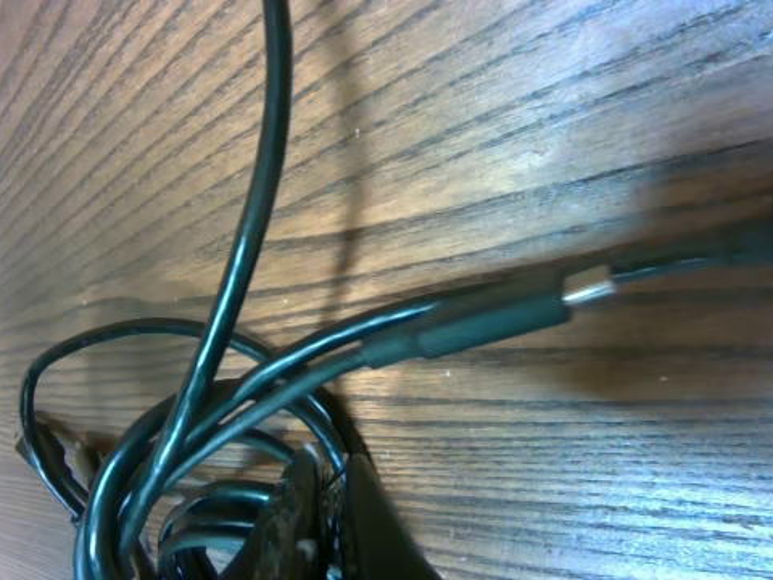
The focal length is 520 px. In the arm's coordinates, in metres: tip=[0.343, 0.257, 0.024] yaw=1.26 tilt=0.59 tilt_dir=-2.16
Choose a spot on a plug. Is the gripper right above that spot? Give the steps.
Plug: pixel (588, 290)
Spot straight below the gripper: (419, 405)
Error right in the picture ≈ 0.033 m
Error up in the picture ≈ 0.035 m
Picture right, in the arm's axes = (cos(yaw), sin(yaw)) = (cos(1.26), sin(1.26)) = (0.306, 0.952)
Picture up, in the arm's axes = (-sin(yaw), cos(yaw)) = (-0.952, 0.306)
Move = error right × picture right + error up × picture up = 0.033 × (0.306, 0.952) + 0.035 × (-0.952, 0.306) = (-0.023, 0.042) m
New position = tip + move = (0.343, 0.257) + (-0.023, 0.042) = (0.320, 0.299) m
Distance to move = √((-0.023)² + 0.042²) = 0.048 m
Lined up (within 0.02 m)? 0.048 ≥ 0.02, so no
